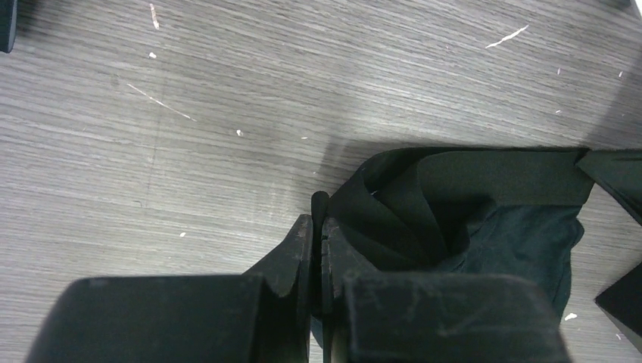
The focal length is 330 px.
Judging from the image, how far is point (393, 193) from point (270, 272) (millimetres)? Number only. 124
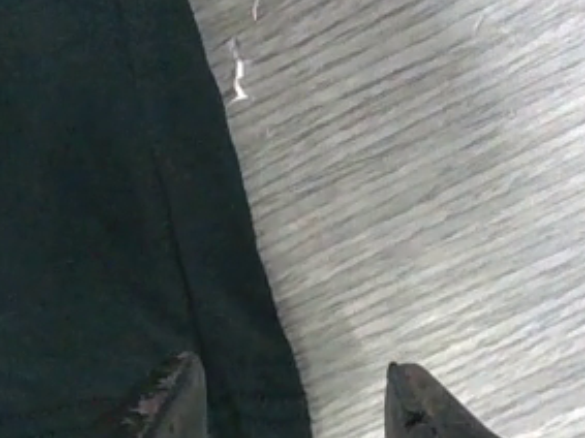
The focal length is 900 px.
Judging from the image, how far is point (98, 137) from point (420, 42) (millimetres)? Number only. 57
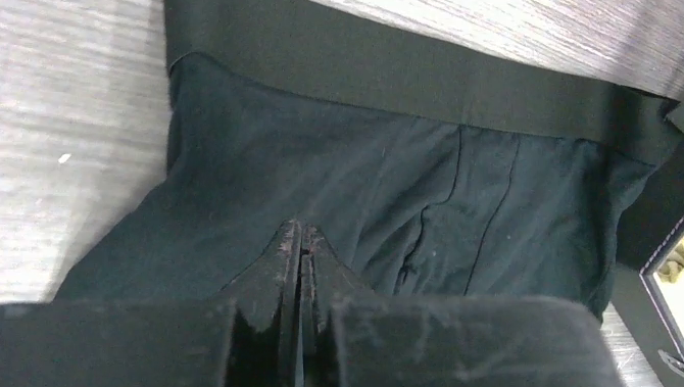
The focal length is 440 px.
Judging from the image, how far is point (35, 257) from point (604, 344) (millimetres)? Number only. 183
